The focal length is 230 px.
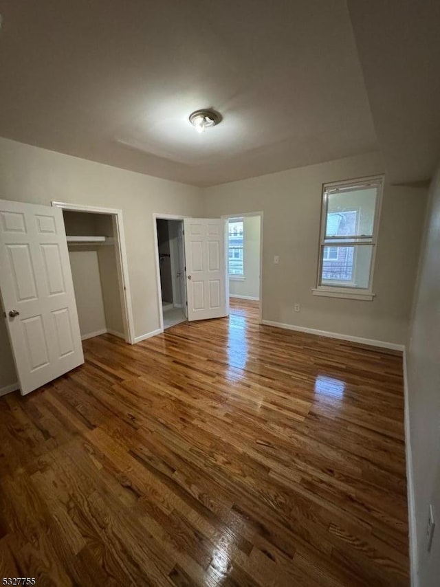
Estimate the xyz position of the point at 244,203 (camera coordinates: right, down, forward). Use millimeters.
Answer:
(452, -1675, 4215)

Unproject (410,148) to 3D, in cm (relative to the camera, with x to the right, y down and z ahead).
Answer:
(160, -123, 192)

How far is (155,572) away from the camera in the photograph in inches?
43.6

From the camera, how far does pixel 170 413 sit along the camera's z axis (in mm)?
2156

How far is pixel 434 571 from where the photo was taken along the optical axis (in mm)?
802

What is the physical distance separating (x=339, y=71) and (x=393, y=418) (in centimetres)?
273

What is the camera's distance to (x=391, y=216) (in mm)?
3021

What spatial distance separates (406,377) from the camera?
2.50 metres

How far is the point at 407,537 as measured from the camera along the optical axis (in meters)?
1.22

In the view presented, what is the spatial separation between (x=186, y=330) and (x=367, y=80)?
383 centimetres

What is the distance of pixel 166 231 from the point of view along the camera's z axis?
558 cm

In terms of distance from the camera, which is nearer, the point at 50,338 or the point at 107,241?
the point at 50,338

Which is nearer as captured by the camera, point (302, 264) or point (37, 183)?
point (37, 183)

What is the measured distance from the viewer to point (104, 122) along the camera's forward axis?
6.87ft

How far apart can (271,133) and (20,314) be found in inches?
127

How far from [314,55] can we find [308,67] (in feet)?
0.33

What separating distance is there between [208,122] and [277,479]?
289 cm

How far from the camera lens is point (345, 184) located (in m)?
3.31

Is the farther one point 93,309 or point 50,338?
point 93,309

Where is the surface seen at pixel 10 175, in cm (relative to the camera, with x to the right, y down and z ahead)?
(-220, -124, 239)

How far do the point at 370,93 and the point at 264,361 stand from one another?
2.69m

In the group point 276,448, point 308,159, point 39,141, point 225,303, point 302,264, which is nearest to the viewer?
point 276,448

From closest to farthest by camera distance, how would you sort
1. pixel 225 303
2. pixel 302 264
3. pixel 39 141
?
pixel 39 141, pixel 302 264, pixel 225 303
